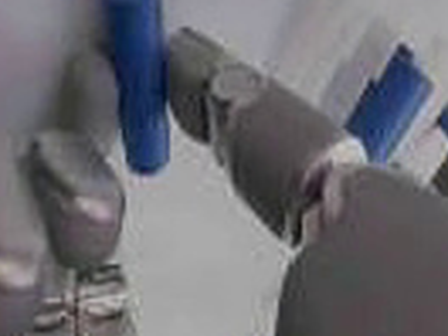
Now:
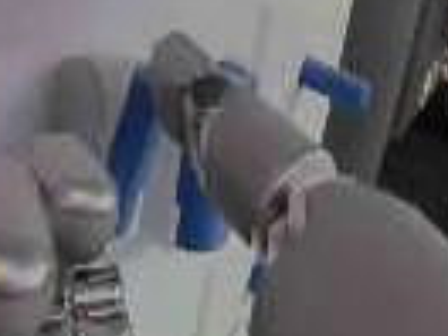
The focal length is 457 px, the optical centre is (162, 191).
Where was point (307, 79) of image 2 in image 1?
[442, 121]
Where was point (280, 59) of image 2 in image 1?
[431, 83]
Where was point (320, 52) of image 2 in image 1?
out of view
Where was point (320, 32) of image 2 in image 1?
out of view
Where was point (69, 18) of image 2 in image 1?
out of view
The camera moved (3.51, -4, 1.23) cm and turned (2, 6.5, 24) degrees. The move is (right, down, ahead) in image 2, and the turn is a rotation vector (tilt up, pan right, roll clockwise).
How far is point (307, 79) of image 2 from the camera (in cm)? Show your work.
Same point in image 1: (442, 121)
Lens distortion: too large to triangulate
Depth by eye ≈ 26.9 cm
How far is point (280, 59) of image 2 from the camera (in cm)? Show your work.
Same point in image 1: (431, 83)
Lens distortion: too large to triangulate
Depth by eye ≈ 25.8 cm
